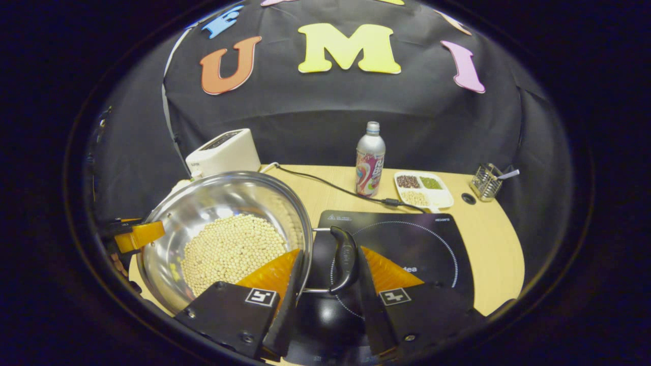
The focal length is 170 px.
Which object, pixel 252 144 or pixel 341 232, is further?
pixel 252 144

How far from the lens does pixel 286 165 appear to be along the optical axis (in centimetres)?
58.3

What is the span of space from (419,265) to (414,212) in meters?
0.18

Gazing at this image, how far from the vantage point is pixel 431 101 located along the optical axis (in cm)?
43.1

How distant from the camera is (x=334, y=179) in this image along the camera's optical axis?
0.49 meters

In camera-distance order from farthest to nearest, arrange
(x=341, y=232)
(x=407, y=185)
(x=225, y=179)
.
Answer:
1. (x=407, y=185)
2. (x=225, y=179)
3. (x=341, y=232)

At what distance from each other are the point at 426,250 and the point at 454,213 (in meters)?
0.20

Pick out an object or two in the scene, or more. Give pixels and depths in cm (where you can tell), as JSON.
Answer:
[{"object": "power cord", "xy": [330, 186]}, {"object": "divided dish", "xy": [423, 184], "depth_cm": 41.5}, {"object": "black induction cooktop", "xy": [407, 244], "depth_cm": 22.5}, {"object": "wire holder", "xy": [485, 180]}, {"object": "bottle", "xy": [370, 160], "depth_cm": 34.4}]

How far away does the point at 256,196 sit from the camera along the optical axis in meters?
0.23

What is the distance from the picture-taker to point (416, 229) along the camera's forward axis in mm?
247

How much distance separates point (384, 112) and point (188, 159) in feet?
2.09

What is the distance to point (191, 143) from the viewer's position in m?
0.61

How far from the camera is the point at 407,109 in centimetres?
47.7

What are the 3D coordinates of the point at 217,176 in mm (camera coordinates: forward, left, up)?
(225, 179, 19)

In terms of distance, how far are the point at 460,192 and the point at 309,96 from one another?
0.62 meters

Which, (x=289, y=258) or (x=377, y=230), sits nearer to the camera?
(x=289, y=258)

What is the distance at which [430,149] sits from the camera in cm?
55.5

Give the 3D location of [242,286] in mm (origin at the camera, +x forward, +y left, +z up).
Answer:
(64, 46, -61)
